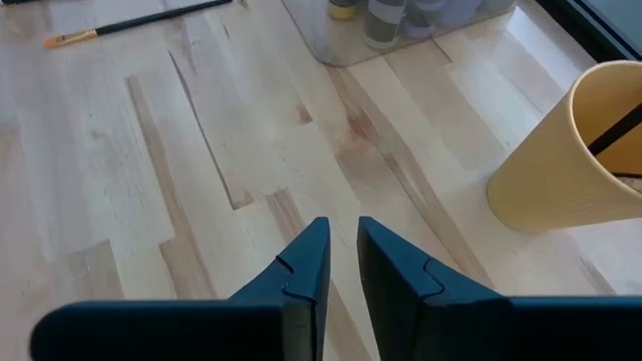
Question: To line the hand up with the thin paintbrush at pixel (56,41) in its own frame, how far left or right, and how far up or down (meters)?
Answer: Left by 0.252 metres and up by 0.068 metres.

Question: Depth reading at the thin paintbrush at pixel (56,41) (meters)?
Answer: About 0.297 metres.

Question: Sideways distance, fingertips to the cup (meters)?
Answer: Right by 0.119 metres.

